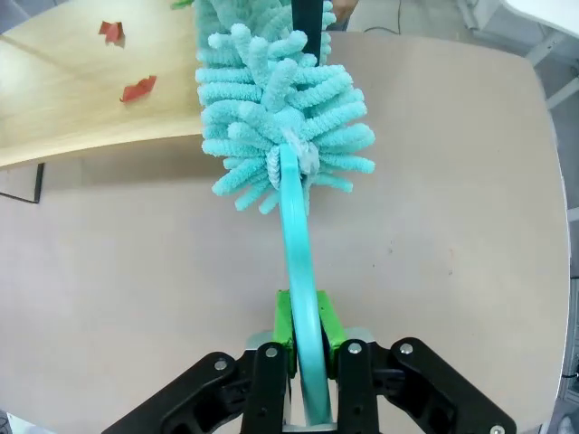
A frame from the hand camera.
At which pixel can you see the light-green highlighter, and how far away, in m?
Can't see any light-green highlighter
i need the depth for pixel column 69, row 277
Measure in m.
~0.374 m
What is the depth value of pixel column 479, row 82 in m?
~0.385 m
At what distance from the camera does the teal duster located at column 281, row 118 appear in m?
~0.133 m
